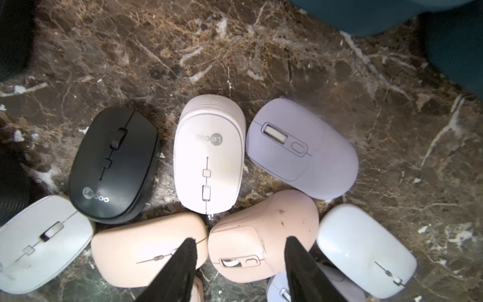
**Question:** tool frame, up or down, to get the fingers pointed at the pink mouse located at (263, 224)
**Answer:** down

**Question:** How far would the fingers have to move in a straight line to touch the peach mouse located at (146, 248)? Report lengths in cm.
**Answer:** roughly 11.1 centimeters

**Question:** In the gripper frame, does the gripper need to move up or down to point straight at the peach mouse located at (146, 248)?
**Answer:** down

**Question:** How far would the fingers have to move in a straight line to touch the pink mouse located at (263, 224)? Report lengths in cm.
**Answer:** roughly 5.4 centimeters

